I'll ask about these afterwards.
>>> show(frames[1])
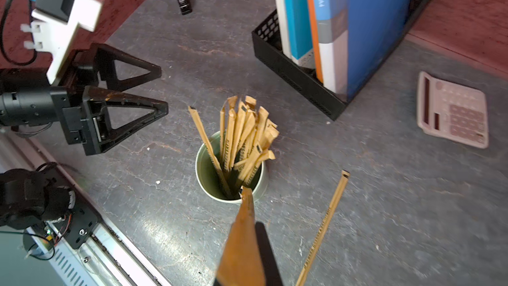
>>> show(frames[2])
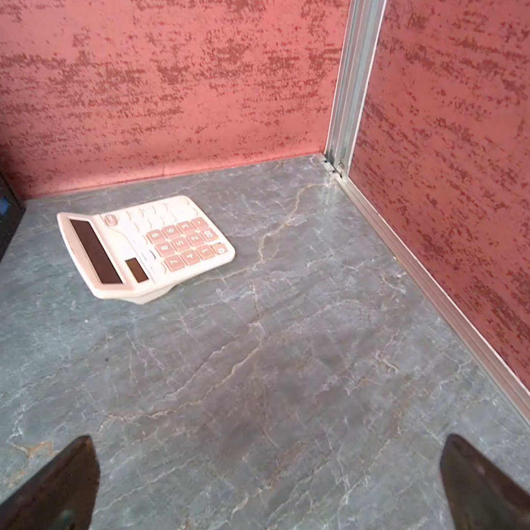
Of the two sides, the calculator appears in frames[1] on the right.
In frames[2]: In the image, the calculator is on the left.
